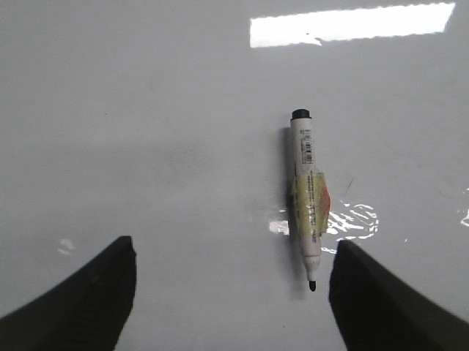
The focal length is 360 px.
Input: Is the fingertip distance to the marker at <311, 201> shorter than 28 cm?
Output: Yep.
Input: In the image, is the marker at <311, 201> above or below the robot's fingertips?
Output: Above.
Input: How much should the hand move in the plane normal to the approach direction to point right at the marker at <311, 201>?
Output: 5.7 cm right, 4.5 cm down.
